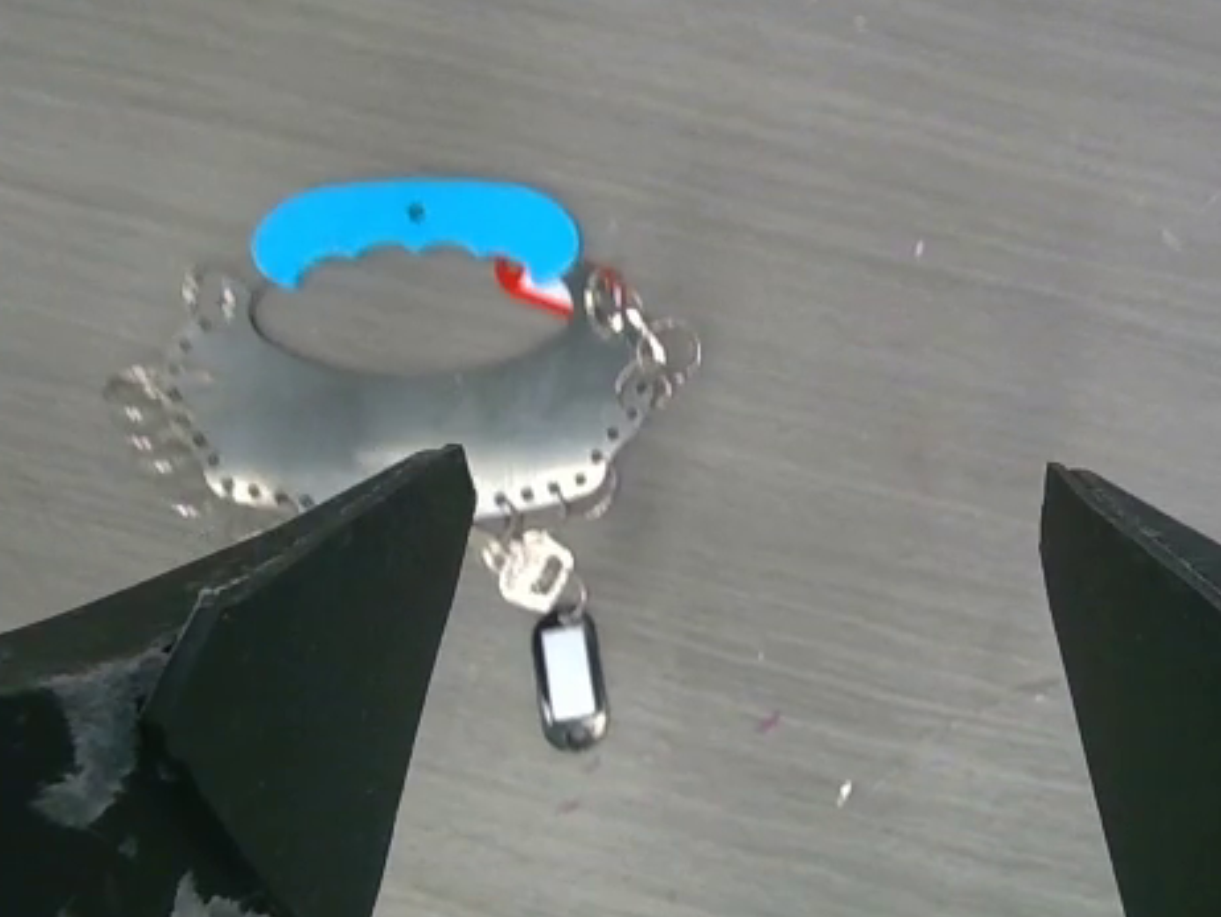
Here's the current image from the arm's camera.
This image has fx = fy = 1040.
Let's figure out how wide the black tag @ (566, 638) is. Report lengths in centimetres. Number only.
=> 2.1
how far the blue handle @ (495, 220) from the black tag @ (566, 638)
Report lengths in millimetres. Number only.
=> 149
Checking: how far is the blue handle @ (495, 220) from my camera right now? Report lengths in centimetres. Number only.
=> 37.1
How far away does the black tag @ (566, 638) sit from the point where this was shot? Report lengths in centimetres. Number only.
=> 35.2
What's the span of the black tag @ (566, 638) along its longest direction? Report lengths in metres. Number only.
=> 0.047
